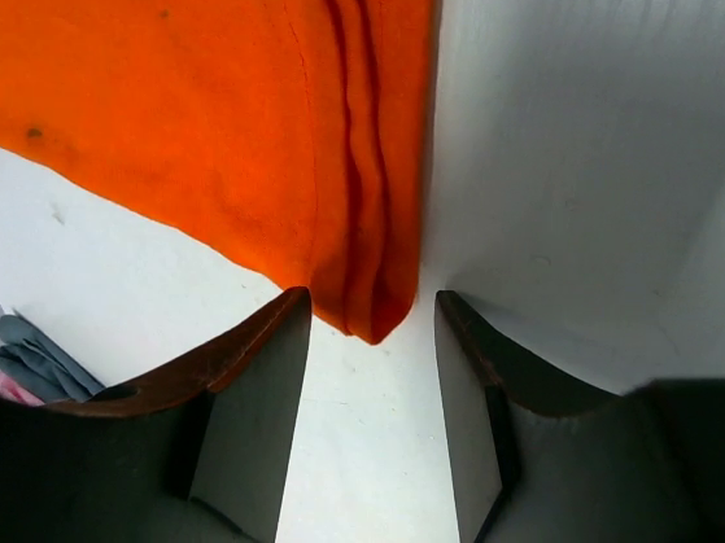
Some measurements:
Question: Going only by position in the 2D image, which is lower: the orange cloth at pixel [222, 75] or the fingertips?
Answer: the fingertips

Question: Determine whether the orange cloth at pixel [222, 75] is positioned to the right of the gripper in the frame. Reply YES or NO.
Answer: NO

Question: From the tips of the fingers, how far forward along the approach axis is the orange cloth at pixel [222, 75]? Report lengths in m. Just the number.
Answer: 0.051

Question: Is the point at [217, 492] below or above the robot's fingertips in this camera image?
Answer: below

